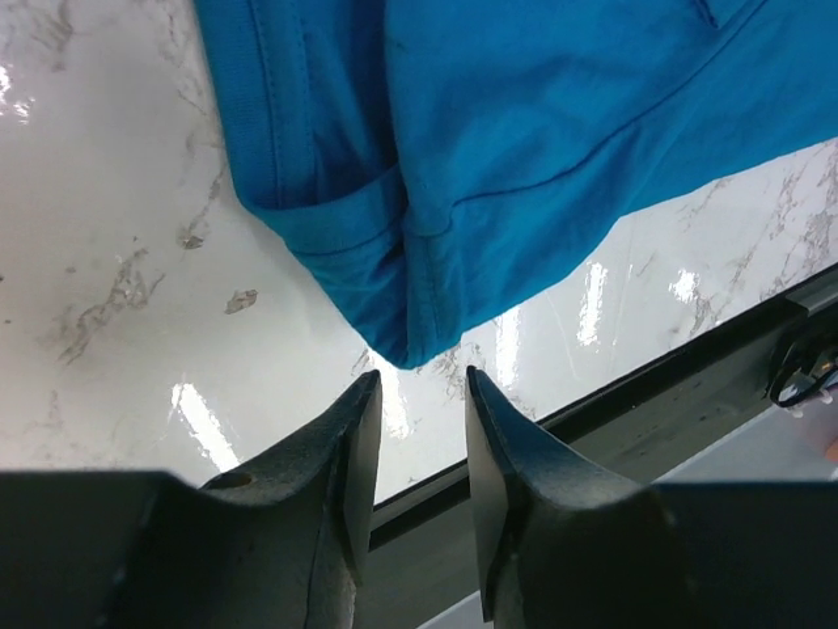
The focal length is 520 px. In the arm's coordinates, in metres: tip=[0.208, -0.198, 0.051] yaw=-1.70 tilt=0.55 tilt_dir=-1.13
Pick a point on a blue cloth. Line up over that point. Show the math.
Blue cloth: at (440, 153)
Going straight down, the gripper lands at: (387, 338)
Error right in the image ≈ 0.018 m
Error up in the image ≈ 0.058 m
Image right, in the arm's axes = (cos(yaw), sin(yaw)) = (cos(-1.70), sin(-1.70)) = (-0.129, -0.992)
Image up, in the arm's axes = (-sin(yaw), cos(yaw)) = (0.992, -0.129)
Move = error right × image right + error up × image up = 0.018 × (-0.129, -0.992) + 0.058 × (0.992, -0.129) = (0.055, -0.025) m
New position = tip + move = (0.208, -0.198) + (0.055, -0.025) = (0.263, -0.223) m
Distance to move = √(0.055² + (-0.025)²) = 0.060 m
Lined up already (within 0.02 m)? 0.060 ≥ 0.02, so no
